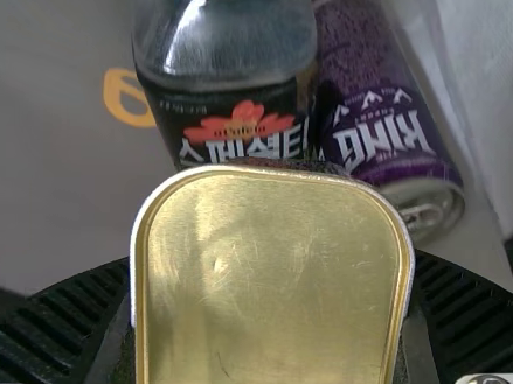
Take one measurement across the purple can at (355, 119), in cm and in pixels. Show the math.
Real span ≈ 5.2 cm
Opposite edges: (311, 140), (418, 90)
Apparent span = sqrt((418 - 311)^2 + (140 - 90)^2) = 118 px
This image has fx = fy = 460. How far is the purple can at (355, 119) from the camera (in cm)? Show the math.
Depth = focal length * real span / apparent span = 460 * 5.2 / 118 = 20.3 cm
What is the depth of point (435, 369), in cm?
7.7
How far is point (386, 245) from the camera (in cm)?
9.4
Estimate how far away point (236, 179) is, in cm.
9.1
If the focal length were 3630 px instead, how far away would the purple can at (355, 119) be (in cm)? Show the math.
Depth = focal length * real span / apparent span = 3630 * 5.2 / 118 = 160.0 cm
